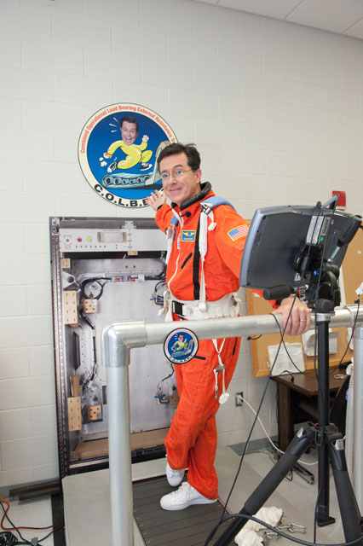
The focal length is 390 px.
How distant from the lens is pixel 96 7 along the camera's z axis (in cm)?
267

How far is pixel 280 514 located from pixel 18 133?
8.82 ft

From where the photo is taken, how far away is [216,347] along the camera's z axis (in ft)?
6.28

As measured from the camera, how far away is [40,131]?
8.42 ft

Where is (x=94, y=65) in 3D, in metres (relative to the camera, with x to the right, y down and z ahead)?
(-0.60, -1.43, 2.67)

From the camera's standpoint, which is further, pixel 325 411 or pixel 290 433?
pixel 290 433

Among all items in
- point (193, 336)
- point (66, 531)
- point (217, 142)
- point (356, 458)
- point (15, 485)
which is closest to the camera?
point (193, 336)

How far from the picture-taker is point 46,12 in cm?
256

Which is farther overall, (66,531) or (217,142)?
(217,142)

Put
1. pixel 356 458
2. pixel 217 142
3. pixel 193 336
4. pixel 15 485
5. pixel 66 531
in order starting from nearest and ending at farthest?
1. pixel 193 336
2. pixel 356 458
3. pixel 66 531
4. pixel 15 485
5. pixel 217 142

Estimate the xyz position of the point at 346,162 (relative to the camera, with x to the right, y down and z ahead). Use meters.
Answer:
(1.45, -0.97, 3.41)

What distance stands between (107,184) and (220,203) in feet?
3.49

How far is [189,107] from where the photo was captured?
291 cm

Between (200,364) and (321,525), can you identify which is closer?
(321,525)

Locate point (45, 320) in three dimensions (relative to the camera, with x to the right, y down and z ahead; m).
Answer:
(-0.91, 0.32, 2.60)

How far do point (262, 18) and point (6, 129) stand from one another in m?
2.18

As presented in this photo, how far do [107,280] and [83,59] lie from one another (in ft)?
4.99

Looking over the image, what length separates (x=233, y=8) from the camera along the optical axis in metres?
3.01

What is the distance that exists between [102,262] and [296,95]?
2.12m

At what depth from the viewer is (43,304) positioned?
2.59m

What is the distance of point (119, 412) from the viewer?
96cm

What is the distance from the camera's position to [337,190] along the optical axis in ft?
11.1

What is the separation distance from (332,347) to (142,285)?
1.62m
